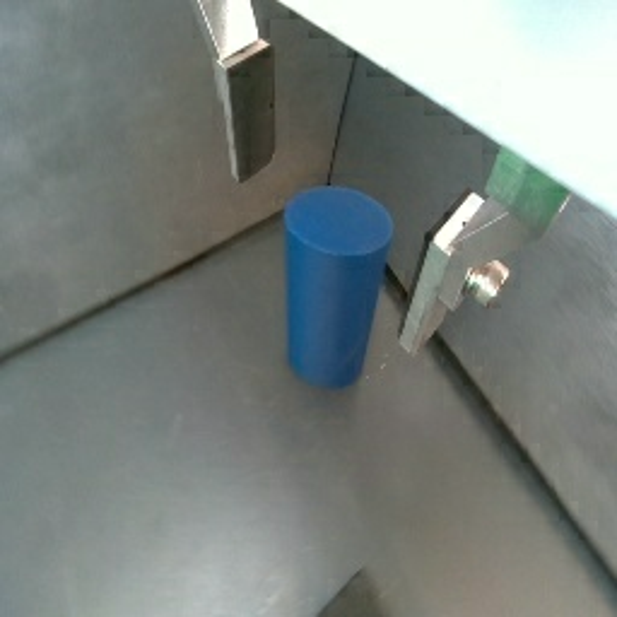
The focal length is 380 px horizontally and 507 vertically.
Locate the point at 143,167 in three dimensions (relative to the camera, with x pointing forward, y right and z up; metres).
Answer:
(0.274, -0.115, 0.079)

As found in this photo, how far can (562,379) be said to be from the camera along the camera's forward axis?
217mm

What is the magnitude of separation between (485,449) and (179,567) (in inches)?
7.48

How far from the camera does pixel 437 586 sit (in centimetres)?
20.2

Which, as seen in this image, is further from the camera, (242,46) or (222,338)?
(222,338)

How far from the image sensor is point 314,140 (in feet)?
1.057

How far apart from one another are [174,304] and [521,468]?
250mm

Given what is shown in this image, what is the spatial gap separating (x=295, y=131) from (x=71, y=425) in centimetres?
23.1

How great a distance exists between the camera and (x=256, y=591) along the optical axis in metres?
0.201

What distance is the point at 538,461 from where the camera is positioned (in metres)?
0.220

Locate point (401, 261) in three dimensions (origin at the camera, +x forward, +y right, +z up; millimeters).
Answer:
(284, 75, 28)

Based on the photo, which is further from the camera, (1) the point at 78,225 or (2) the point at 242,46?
(1) the point at 78,225

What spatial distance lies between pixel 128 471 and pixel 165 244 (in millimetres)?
126

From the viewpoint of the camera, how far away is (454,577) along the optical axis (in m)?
0.205

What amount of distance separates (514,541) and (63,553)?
0.832 feet

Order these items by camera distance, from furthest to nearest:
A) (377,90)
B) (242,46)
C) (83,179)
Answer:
1. (377,90)
2. (83,179)
3. (242,46)

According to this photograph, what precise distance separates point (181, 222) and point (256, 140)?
15.8cm

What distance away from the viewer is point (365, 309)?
20.4 centimetres

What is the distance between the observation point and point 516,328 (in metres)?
0.234

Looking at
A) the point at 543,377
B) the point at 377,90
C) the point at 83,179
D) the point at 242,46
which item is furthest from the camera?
the point at 377,90

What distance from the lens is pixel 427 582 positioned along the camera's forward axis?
8.01 inches

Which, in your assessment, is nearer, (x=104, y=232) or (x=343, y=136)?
(x=104, y=232)

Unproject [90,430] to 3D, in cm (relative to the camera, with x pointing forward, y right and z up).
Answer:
(24.0, -13.5, -5.7)
